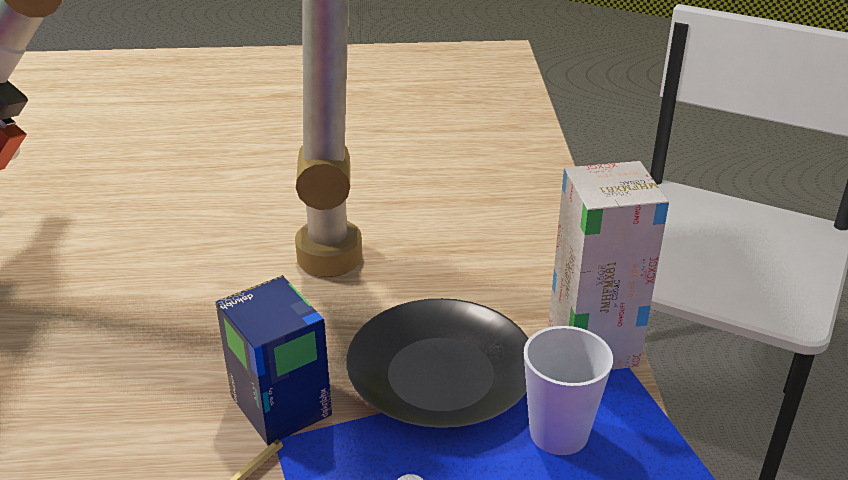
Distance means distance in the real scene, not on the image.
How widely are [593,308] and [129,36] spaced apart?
11.168ft

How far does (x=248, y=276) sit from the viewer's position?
102.1 cm

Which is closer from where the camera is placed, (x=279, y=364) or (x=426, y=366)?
(x=279, y=364)

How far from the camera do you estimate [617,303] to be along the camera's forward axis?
848 mm

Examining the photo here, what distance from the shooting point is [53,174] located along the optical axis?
119.9cm

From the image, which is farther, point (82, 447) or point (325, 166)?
point (325, 166)

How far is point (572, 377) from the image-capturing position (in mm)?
826

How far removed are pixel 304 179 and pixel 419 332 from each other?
0.641 ft

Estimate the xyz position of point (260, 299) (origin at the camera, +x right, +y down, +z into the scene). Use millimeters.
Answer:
(-142, 52, 804)

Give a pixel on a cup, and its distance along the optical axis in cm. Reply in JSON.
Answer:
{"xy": [561, 402], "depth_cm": 76.1}

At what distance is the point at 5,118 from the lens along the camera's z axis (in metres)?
0.905

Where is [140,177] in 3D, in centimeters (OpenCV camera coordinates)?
(-36.5, -8.0, 119.3)

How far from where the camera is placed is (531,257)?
1.049 metres

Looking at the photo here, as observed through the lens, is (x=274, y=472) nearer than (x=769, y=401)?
Yes

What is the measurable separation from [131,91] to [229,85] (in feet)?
0.478

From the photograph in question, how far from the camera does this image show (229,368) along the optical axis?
83.9 cm

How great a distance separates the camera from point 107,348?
0.924 meters

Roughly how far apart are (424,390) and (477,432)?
2.69 inches
